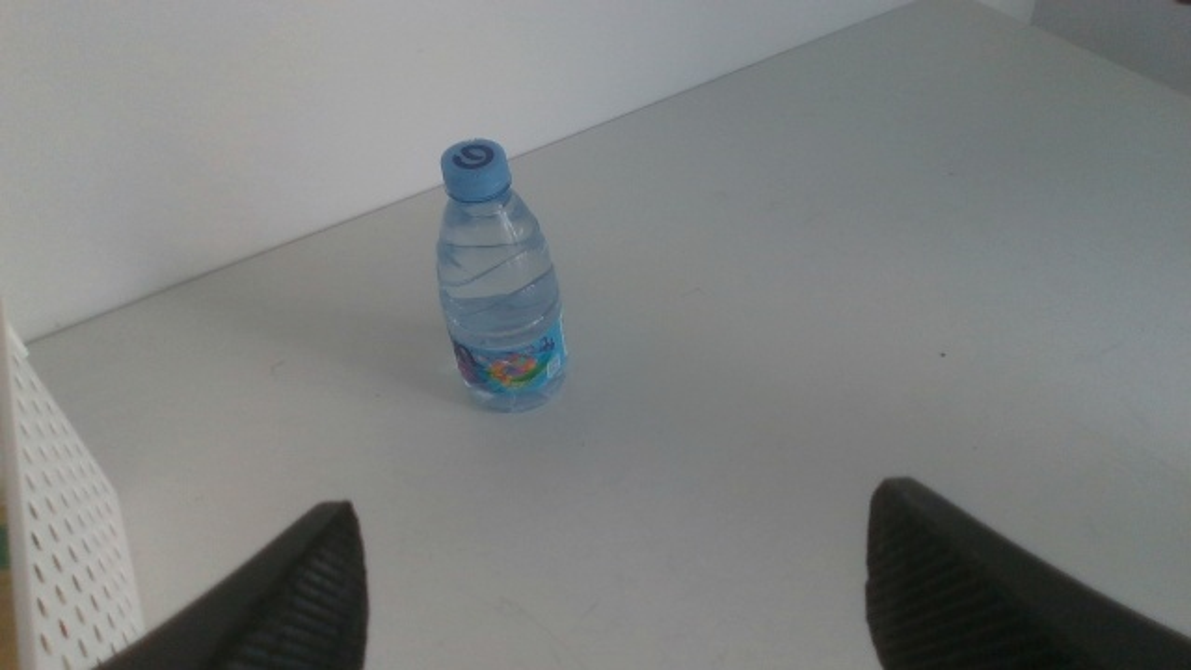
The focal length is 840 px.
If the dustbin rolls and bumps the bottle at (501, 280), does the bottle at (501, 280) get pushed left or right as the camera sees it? right
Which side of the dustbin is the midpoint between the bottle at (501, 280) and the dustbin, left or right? right
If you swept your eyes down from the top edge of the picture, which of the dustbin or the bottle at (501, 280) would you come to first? the bottle
